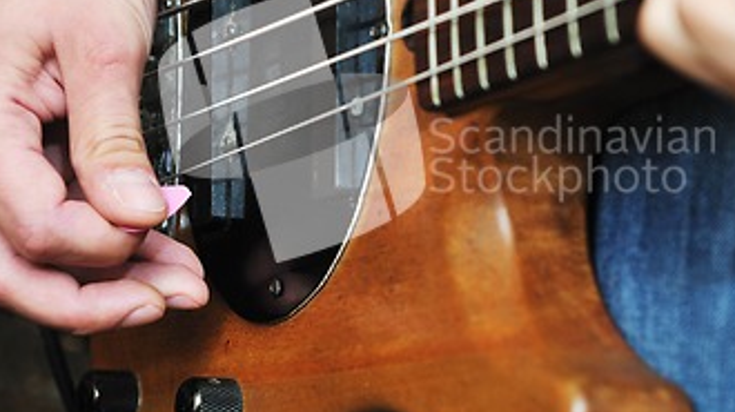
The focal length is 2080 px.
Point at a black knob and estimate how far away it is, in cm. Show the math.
Location: (210, 406)
Edge pixels: (174, 404), (243, 408)
Apparent size = sqrt((243 - 174)**2 + (408 - 404)**2) = 69 px
True size ~ 2.1 cm
Depth = focal length * true size / apparent size = 2080 * 2.1 / 69 = 63.3 cm
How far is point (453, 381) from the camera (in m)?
0.56
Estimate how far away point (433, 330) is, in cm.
57.0
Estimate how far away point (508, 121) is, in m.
0.57
